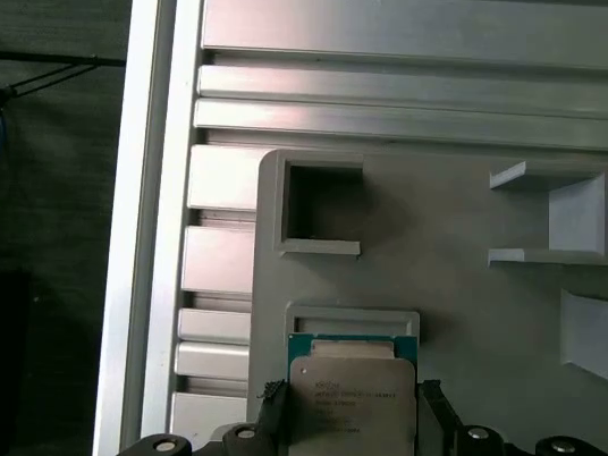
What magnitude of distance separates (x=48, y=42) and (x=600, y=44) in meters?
1.282

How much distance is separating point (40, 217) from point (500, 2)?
3.825 feet

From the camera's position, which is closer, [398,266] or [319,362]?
[319,362]

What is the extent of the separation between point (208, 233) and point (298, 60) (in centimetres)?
9.7

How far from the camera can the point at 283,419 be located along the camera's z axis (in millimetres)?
140

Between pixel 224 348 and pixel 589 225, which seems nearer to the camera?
pixel 589 225

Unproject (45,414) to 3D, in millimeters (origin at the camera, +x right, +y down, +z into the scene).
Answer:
(-605, 438, 1082)

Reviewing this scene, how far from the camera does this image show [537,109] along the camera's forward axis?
0.210 meters

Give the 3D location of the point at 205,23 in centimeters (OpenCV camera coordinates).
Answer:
(-4.9, -10.2, 22.4)

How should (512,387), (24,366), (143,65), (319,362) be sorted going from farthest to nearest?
(24,366)
(143,65)
(512,387)
(319,362)

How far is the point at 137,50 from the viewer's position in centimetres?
22.6

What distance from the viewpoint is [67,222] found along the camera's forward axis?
110.6cm

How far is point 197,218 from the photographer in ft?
0.741

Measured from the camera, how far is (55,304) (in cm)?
109.4

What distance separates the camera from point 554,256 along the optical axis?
162 millimetres

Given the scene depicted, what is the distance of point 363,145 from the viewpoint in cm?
21.7

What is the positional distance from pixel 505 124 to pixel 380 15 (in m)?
0.081

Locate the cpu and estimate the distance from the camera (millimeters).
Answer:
(353, 419), 151 millimeters
